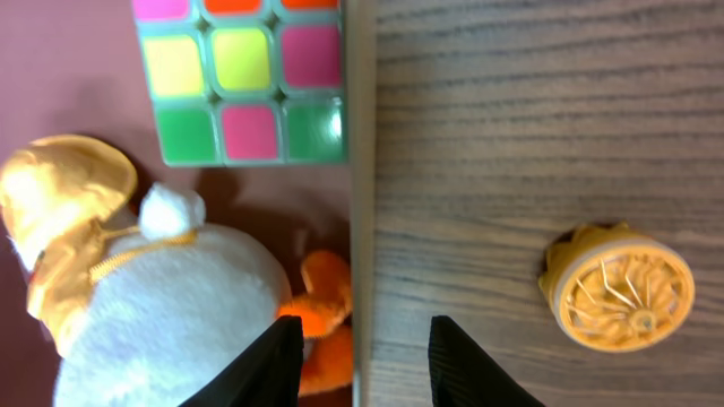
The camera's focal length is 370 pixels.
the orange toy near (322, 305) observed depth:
14.7cm
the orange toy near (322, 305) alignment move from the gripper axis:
1.4cm left / 2.7cm down
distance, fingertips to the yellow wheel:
11.3cm
